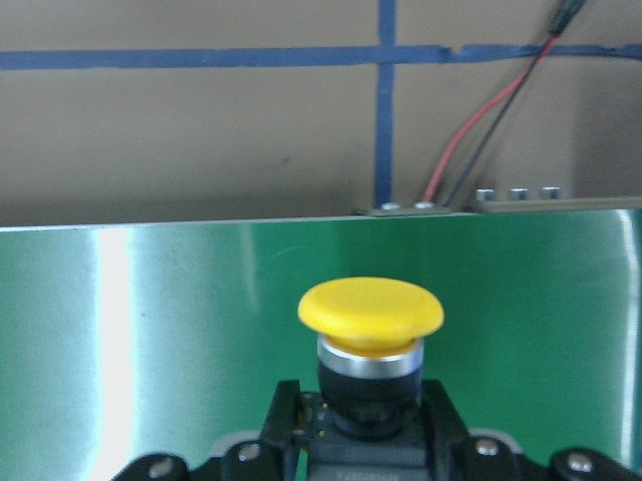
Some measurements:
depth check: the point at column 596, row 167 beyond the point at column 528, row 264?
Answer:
Yes.
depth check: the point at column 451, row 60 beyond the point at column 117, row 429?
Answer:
Yes.
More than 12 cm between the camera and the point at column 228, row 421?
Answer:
Yes.
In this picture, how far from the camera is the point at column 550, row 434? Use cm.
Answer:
Roughly 22.8 cm.
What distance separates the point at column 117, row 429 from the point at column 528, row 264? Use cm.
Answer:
Roughly 21.0 cm.
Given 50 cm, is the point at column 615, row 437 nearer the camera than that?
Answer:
Yes.
